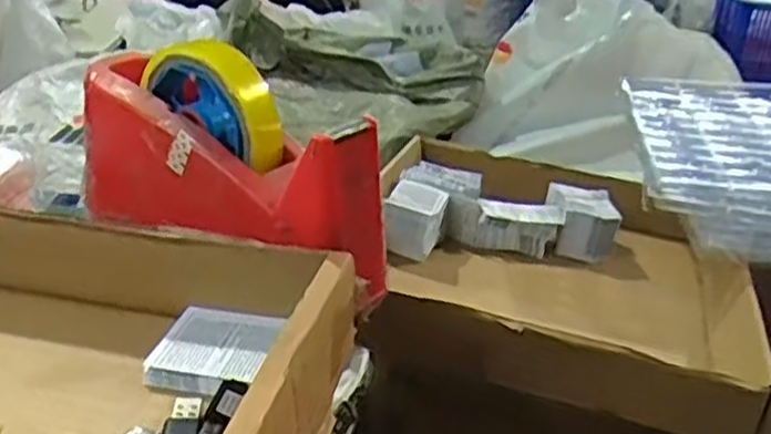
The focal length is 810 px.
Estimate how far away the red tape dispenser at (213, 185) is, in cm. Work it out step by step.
Opposite edges: (84, 108), (382, 210)
True size ≈ 17.0 cm
Size in the image = sqrt((382 - 84)^2 + (210 - 108)^2) = 315 px
Distance = focal length * true size / size in the image = 810 * 17.0 / 315 = 43.7 cm
